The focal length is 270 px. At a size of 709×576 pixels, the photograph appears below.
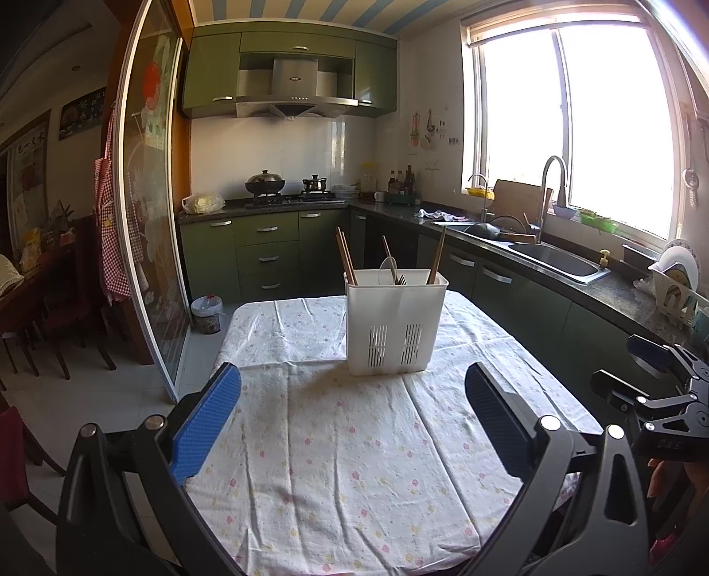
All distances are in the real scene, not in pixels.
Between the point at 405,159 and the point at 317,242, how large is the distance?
1.05 m

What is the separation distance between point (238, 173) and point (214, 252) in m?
0.81

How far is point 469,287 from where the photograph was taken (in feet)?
3.29

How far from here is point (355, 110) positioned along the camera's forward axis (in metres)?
2.04

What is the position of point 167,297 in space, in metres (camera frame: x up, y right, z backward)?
(-0.038, -1.078, -1.329)

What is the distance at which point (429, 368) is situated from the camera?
43.7cm

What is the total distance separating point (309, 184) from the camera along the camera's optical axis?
208.9 cm

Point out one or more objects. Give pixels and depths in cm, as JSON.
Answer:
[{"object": "flowered tablecloth", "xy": [337, 465], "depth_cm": 27.1}, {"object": "white utensil holder", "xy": [395, 321], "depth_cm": 38.3}, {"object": "fork", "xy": [401, 280], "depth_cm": 39.2}]

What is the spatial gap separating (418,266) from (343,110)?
156.3cm

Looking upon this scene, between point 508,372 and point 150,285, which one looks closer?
point 508,372

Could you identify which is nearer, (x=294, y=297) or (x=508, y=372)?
(x=508, y=372)

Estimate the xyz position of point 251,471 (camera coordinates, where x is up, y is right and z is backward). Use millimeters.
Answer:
(-211, -118, -251)

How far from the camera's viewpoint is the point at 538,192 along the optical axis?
1.10 m

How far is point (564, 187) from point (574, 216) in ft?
1.04

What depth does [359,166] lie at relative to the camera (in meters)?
2.49

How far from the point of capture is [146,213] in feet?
3.49

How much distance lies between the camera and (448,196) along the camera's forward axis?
178.4 cm
